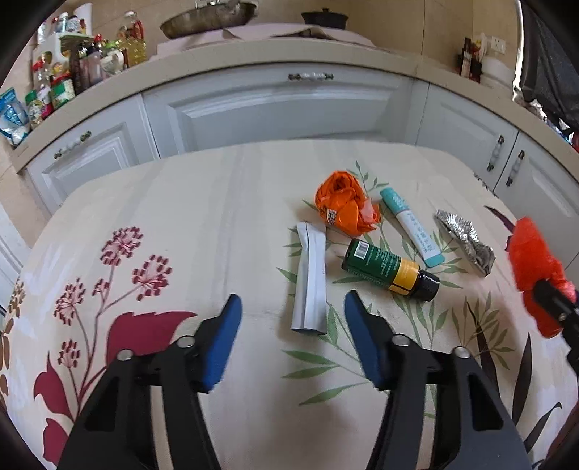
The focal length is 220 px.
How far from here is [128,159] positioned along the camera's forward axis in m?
0.39

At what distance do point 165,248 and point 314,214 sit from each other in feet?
0.44

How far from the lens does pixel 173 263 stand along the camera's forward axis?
6.32 inches

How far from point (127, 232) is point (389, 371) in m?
0.25

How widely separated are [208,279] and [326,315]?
8.7 cm

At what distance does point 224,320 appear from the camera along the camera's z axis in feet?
0.30

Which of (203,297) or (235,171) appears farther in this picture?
(235,171)

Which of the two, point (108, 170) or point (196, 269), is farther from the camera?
point (108, 170)

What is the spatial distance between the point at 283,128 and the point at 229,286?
0.49 m

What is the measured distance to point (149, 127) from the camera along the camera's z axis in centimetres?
36.9

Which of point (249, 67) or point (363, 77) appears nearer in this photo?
point (249, 67)

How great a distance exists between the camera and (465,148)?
47.6cm

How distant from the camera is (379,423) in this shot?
0.280 feet

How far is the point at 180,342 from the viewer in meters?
0.07

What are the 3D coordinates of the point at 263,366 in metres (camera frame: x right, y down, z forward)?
(-0.016, 0.070, 0.112)

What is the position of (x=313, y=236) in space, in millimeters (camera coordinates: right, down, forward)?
(15, -5, 165)

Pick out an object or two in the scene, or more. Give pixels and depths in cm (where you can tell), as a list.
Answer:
- crumpled orange wrapper (344,206): 16.4 cm
- bag (532,253)
- teal-and-white tube (413,228): 17.4 cm
- foil wrapper (467,242): 15.8 cm
- flat white wrapper (309,275): 13.7 cm
- green bottle (380,262): 13.3 cm

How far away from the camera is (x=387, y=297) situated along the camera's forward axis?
0.460 ft
